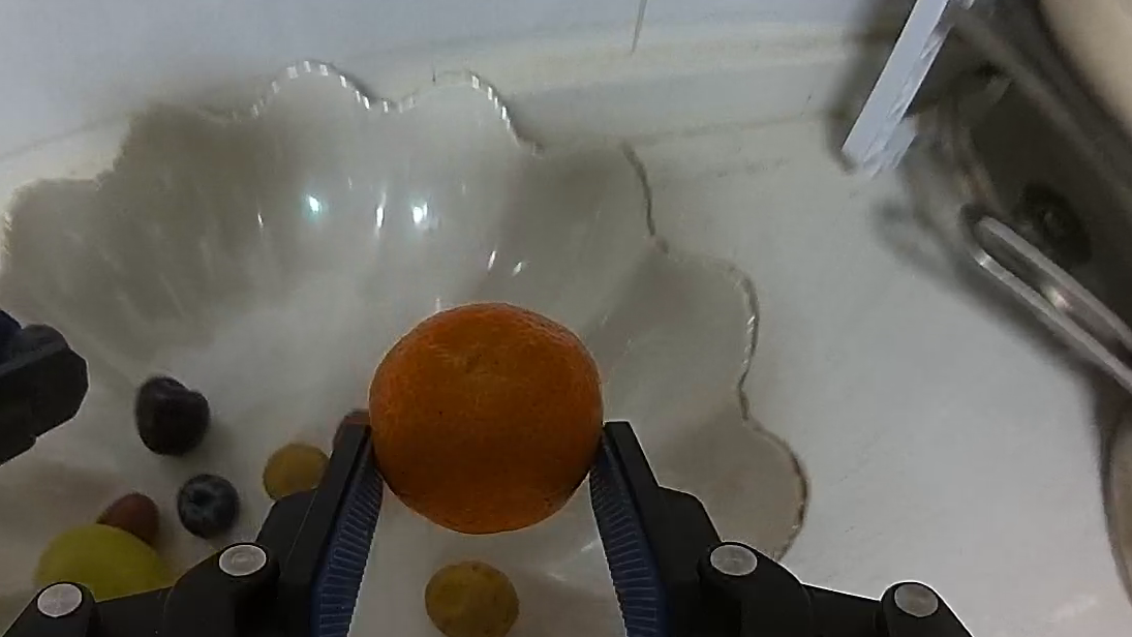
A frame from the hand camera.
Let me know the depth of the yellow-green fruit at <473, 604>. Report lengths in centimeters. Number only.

16.7

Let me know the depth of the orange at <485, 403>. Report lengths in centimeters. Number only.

10.5

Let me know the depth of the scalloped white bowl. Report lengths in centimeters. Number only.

24.4

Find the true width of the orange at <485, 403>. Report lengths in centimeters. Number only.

4.1

